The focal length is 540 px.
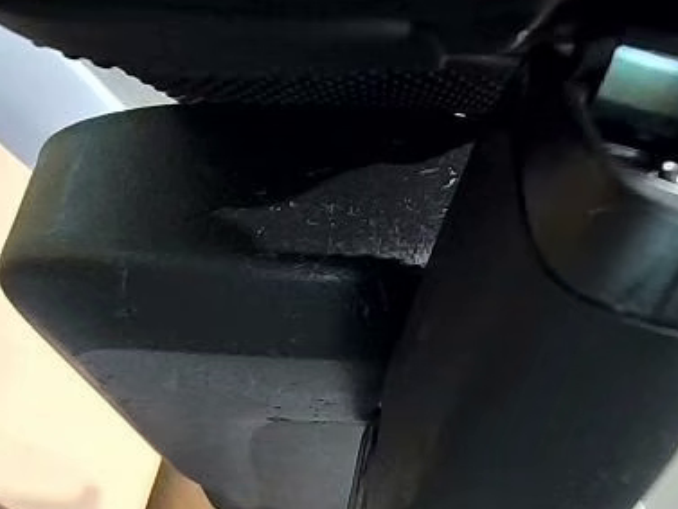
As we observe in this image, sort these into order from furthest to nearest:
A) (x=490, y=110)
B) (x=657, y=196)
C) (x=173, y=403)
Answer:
(x=173, y=403)
(x=490, y=110)
(x=657, y=196)

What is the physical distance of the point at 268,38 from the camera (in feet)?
0.200

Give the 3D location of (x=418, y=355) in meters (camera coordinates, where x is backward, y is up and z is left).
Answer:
(-0.083, -0.015, -0.012)

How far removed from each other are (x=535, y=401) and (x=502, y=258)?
0.065 feet

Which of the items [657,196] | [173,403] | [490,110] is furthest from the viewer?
[173,403]

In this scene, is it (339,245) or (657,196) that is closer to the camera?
(657,196)

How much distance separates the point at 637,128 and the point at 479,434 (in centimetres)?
4.6

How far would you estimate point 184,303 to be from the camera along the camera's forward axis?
8.4 cm

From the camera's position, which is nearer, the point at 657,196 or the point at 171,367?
the point at 657,196

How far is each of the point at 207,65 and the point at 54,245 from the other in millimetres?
41

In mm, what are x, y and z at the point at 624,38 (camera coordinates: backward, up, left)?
(-58, 24, -32)

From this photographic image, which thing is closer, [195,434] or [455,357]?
[455,357]

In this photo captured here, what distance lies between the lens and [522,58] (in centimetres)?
6.6

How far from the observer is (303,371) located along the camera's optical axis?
3.61 inches

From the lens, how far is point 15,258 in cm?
8.9

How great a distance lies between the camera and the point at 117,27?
0.201ft

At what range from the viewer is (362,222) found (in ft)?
0.266

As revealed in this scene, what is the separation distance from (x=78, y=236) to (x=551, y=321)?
0.070 m

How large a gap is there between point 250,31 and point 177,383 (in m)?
0.062

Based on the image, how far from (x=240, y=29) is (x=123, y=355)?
0.059 m

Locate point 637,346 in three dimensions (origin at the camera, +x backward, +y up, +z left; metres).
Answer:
(-0.062, -0.011, -0.035)

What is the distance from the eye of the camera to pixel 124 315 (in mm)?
88

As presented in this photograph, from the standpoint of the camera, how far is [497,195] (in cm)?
6.7
